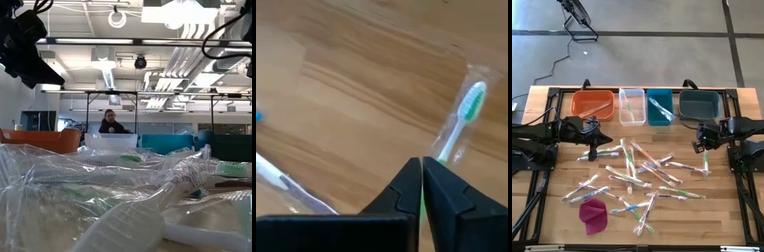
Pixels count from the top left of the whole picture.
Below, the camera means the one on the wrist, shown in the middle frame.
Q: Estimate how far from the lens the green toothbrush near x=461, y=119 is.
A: around 6.9 in
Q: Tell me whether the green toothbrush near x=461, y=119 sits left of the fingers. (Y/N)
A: N
